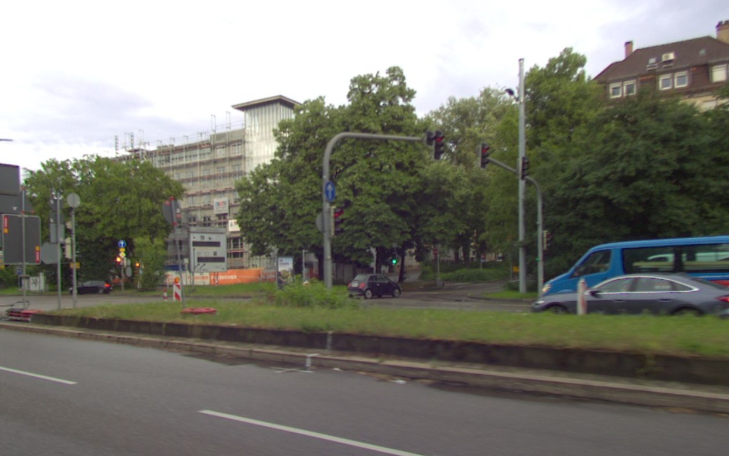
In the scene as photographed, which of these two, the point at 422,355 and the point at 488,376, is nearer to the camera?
the point at 488,376

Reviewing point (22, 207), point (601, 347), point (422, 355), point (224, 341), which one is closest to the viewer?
point (601, 347)

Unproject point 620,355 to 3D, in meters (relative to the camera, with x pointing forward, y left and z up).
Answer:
(8.02, -3.28, -1.61)

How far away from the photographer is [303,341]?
432 inches

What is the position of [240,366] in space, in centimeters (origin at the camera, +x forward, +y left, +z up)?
(1099, 237, -256)

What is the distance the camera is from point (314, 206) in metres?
50.9

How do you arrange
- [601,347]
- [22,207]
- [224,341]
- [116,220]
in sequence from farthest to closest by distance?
[116,220]
[22,207]
[224,341]
[601,347]

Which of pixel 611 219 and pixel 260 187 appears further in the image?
pixel 260 187

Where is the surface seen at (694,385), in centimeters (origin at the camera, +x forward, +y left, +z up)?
(744, -388, -183)

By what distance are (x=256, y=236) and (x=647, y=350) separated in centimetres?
4239

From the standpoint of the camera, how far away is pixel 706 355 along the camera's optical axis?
765 cm

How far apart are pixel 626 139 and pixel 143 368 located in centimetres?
2429

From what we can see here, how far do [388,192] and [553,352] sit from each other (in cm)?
3893

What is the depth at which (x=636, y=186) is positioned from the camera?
31.4 metres

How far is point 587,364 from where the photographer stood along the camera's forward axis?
8113 millimetres

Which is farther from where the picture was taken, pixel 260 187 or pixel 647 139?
pixel 260 187

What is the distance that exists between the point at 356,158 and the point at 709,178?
2570 cm

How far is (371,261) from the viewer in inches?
1820

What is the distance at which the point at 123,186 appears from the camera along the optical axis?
59400 millimetres

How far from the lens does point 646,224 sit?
3048 cm

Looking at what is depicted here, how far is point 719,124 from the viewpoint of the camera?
3041cm

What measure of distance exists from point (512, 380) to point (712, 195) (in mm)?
23818

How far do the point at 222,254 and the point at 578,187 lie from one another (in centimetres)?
2600
